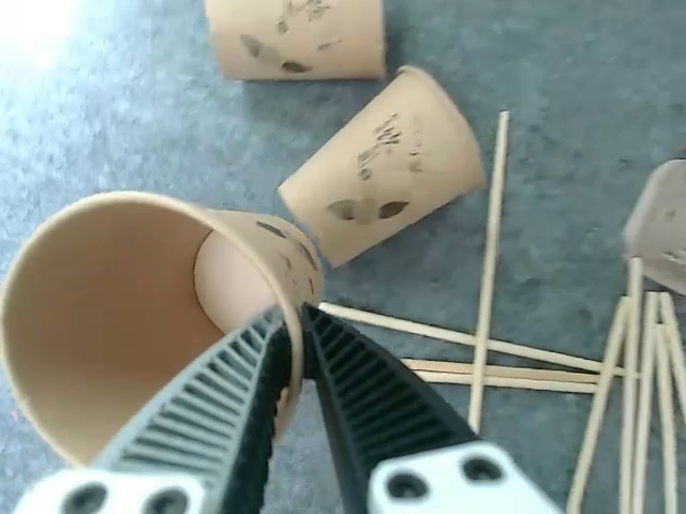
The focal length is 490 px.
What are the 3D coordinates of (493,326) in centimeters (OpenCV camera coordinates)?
(9.3, 4.2, 28.7)

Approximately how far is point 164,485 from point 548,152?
0.954 ft

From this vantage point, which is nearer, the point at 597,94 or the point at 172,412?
the point at 172,412

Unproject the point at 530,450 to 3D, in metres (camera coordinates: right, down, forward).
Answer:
(0.113, 0.113, 0.284)

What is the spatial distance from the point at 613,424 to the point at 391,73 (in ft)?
0.803

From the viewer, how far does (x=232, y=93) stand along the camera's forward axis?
11.87 inches

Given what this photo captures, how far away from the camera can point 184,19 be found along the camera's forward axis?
12.20 inches

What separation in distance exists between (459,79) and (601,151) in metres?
0.098

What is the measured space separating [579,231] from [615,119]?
76mm

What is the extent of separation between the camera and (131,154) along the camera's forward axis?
29.5 centimetres

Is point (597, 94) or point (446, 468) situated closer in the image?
point (446, 468)

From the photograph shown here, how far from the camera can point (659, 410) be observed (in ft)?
0.904

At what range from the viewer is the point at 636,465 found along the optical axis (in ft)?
0.907

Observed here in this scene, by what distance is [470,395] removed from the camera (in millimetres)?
280

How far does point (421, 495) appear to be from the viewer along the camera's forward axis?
0.242 feet

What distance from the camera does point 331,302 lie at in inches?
11.37
